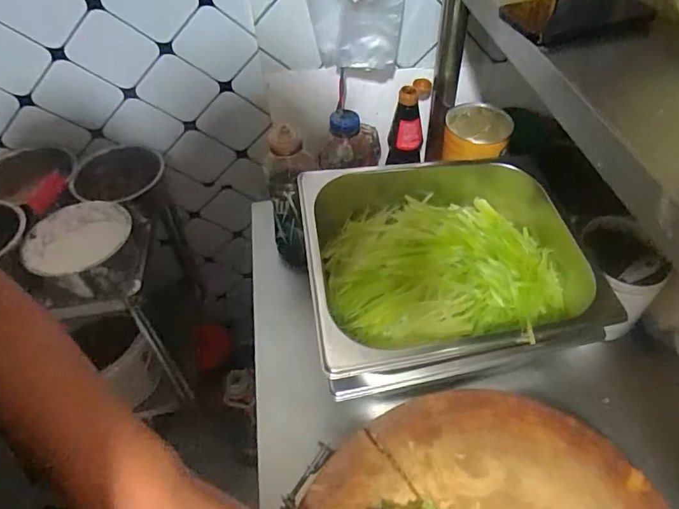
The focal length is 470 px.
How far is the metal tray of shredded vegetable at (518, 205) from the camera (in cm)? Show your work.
Opposite edges: (319, 352), (622, 306)
Physical span ~ 37.4 cm
Span in pixels = sqrt((622 - 319)**2 + (352 - 306)**2) = 306 px
Distance from the camera = focal length * physical span / span in pixels = 470 * 37.4 / 306 = 57.4 cm
